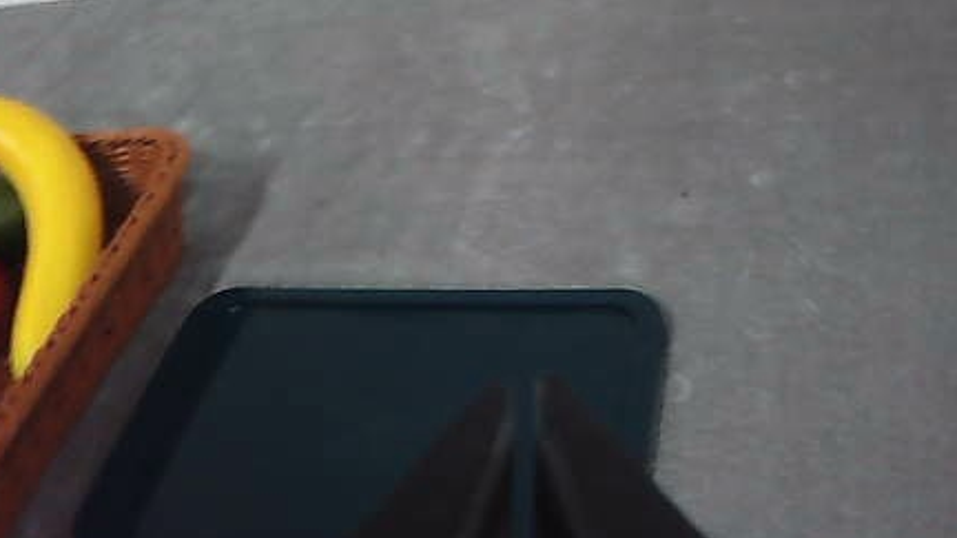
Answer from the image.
**can u tell if the dark tray @ (382, 421) is left or right of gripper**
Confirmed: left.

**After going 20 centimeters forward, am I still short of the dark tray @ (382, 421)? Yes or no?**
Yes

